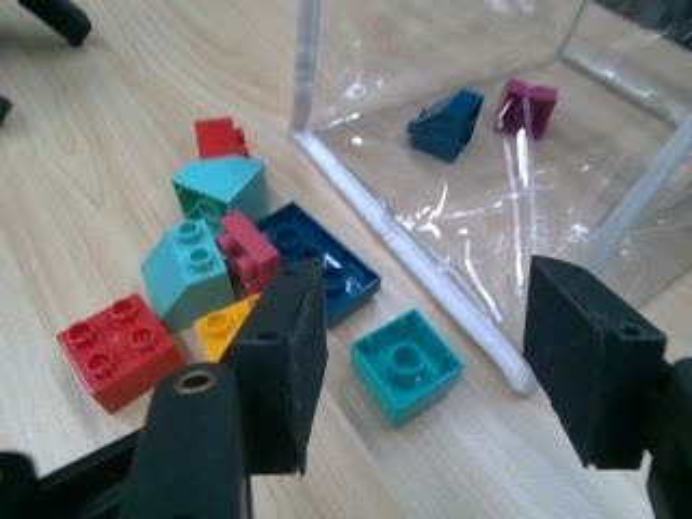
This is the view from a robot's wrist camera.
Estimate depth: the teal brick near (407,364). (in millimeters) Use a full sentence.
The estimated depth of the teal brick near (407,364) from the camera is 183 mm.
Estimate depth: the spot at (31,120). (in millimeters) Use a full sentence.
The estimated depth of the spot at (31,120) from the camera is 295 mm.
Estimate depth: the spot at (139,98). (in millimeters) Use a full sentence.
The estimated depth of the spot at (139,98) from the camera is 312 mm.
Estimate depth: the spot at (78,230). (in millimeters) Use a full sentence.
The estimated depth of the spot at (78,230) from the camera is 242 mm.
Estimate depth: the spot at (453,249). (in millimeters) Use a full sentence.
The estimated depth of the spot at (453,249) from the camera is 239 mm.
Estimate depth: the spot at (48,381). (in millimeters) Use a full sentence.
The estimated depth of the spot at (48,381) from the camera is 194 mm.
